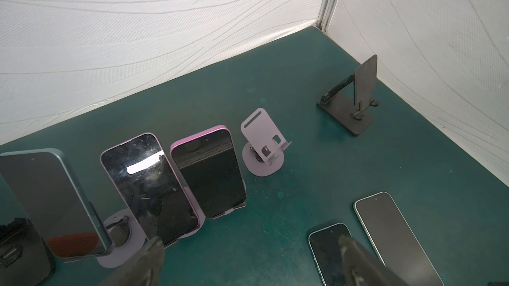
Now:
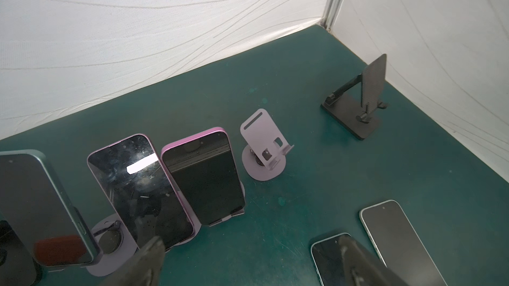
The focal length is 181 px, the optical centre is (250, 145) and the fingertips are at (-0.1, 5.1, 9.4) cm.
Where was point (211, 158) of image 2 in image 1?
[216, 155]
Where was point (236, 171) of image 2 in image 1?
[238, 167]
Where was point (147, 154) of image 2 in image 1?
[155, 152]
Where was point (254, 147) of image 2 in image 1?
[254, 144]
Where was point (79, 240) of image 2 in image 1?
[93, 233]
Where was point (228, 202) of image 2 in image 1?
[230, 196]
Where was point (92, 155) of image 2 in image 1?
[105, 153]
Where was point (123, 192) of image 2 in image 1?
[133, 187]
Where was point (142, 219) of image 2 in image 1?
[151, 212]
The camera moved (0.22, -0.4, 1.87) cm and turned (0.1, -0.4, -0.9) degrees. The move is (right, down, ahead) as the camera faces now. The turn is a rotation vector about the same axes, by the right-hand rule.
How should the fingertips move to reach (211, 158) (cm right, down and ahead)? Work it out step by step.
In image 1: (216, 155)
Lens distortion: small
With the camera's turn undone = (216, 155) rotated by (-0.1, 0.4, 0.9) degrees = (217, 155)
Shift in x = 217 - 211 = 6 px, too small to triangulate
Depth by eye: about 20.2 cm
Right of the camera: about -4.4 cm
Down from the camera: about 1.3 cm
From the fingertips = (right, down, depth) - fingertips = (-4.4, 1.3, 20.2) - (-0.1, 5.1, 9.4) = (-4.3, -3.8, 10.8) cm
Between the fingers? no
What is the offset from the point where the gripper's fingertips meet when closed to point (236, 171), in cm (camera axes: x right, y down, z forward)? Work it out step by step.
In image 1: (238, 167)
Lens distortion: small
With the camera's turn undone = (238, 167) rotated by (-0.1, 0.4, 0.9) degrees = (239, 167)
Shift in y = 167 - 171 = -4 px, too small to triangulate
Depth by eye: about 22.9 cm
Right of the camera: about -1.8 cm
Down from the camera: about 3.1 cm
From the fingertips = (right, down, depth) - fingertips = (-1.8, 3.1, 22.9) - (-0.1, 5.1, 9.4) = (-1.7, -2.0, 13.5) cm
Between the fingers? no
